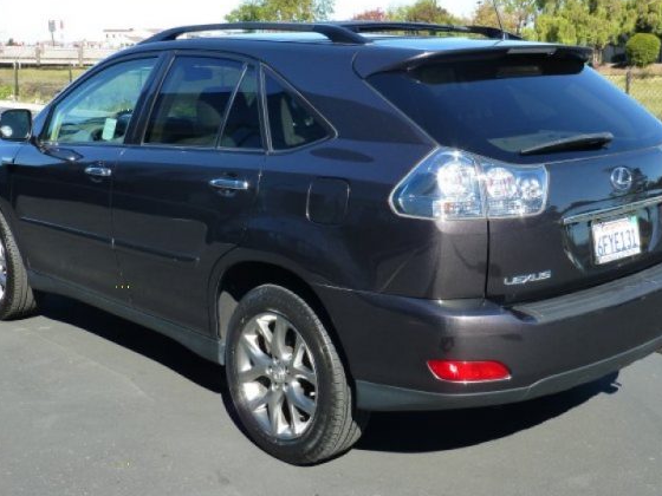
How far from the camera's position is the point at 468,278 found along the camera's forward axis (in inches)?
134

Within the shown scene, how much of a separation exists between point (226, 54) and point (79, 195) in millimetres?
1230

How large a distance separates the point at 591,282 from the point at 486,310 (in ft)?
1.85

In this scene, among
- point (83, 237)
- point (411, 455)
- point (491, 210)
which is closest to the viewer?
point (491, 210)

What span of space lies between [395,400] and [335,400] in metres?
0.27

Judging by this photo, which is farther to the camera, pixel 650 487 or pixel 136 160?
pixel 136 160

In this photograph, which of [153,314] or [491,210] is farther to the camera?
[153,314]

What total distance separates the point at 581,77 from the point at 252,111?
1485mm

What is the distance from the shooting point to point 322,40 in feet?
13.7

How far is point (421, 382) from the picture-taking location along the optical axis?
3.48 metres

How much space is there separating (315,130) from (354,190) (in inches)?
16.3

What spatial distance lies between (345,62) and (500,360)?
4.45 ft

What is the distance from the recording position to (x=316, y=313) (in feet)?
12.5

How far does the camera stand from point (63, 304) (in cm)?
649

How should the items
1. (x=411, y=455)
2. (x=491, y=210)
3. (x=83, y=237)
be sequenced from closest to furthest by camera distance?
(x=491, y=210) → (x=411, y=455) → (x=83, y=237)

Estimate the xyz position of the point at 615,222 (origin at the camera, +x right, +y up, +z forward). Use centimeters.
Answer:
(113, 10, 378)

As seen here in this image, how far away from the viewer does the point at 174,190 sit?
172 inches

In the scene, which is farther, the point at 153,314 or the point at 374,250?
the point at 153,314

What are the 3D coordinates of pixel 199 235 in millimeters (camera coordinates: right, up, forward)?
(-581, 55, 4244)

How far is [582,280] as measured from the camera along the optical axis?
367 cm

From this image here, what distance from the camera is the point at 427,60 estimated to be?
12.2 feet

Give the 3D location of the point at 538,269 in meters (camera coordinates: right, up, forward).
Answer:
(0.76, -0.08, 3.51)

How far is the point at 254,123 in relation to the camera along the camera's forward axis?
4122 mm
